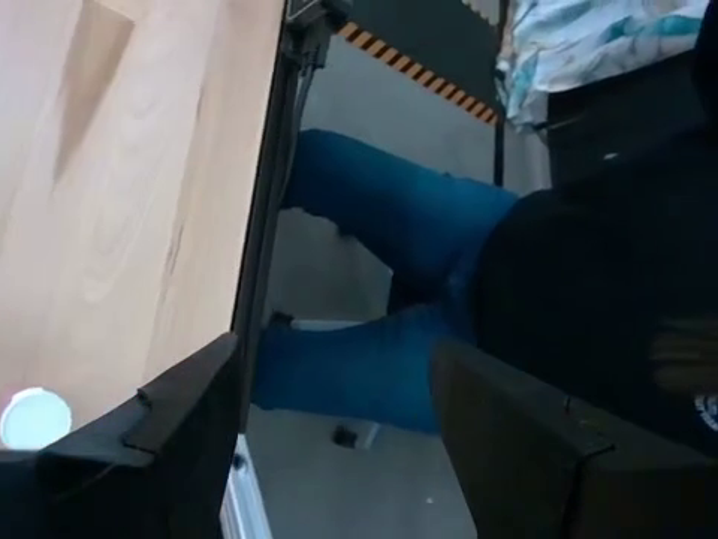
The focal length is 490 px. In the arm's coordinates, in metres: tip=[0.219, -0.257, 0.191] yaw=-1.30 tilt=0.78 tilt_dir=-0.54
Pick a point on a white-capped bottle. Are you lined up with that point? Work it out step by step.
White-capped bottle: pixel (36, 416)
Where the gripper would land if lowered vertically: (103, 353)
Offset right in the image ≈ -0.042 m
Offset up in the image ≈ -0.027 m
Image right, in the arm's axes = (cos(yaw), sin(yaw)) = (cos(-1.30), sin(-1.30)) = (0.267, -0.964)
Image up, in the arm's axes = (-sin(yaw), cos(yaw)) = (0.964, 0.267)
Move = offset right × image right + offset up × image up = -0.042 × (0.267, -0.964) + (-0.027) × (0.964, 0.267) = (-0.037, 0.033) m
Target = tip + move = (0.219, -0.257) + (-0.037, 0.033) = (0.182, -0.224) m
Distance to move = √((-0.037)² + 0.033²) = 0.050 m
Lined up (within 0.02 m)? 0.050 ≥ 0.02, so no
